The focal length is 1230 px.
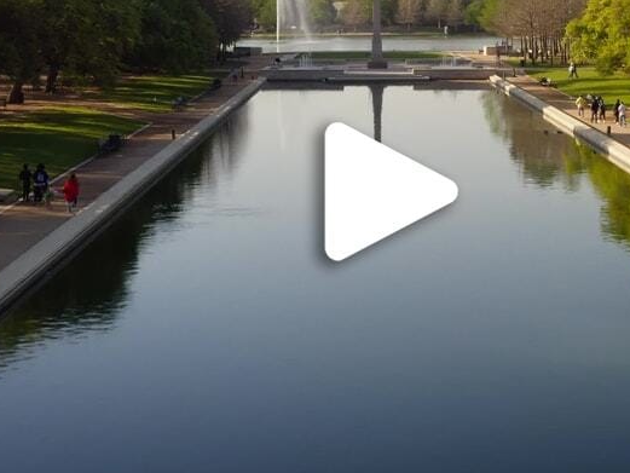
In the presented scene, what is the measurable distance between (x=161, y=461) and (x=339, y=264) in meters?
14.5

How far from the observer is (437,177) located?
18.3 meters

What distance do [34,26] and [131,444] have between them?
44.6 meters

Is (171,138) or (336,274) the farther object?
(171,138)

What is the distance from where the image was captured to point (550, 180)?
46.7 meters

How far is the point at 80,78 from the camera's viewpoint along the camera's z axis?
7202cm

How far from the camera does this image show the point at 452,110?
3010 inches

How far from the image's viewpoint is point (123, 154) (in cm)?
5229

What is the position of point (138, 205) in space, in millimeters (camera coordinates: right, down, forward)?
(-5925, -1068, 41884)

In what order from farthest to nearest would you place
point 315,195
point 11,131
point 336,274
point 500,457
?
point 11,131 → point 315,195 → point 336,274 → point 500,457

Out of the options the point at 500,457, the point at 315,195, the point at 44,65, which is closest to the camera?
the point at 500,457

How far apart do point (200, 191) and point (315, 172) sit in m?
6.44

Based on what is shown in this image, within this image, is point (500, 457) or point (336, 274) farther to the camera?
point (336, 274)

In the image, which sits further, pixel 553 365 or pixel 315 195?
pixel 315 195

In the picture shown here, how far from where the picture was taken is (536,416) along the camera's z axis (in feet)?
67.4

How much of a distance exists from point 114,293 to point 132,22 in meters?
51.5

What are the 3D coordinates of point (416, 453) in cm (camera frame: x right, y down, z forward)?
(157, 334, 1909)

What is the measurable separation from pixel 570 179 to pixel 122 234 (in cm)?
1861

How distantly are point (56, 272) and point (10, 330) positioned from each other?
5465mm

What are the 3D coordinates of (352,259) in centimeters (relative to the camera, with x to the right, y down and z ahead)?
(102, 62, 3348)

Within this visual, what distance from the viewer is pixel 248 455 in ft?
62.8

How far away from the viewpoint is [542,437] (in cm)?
1957

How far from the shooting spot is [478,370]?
2317 centimetres
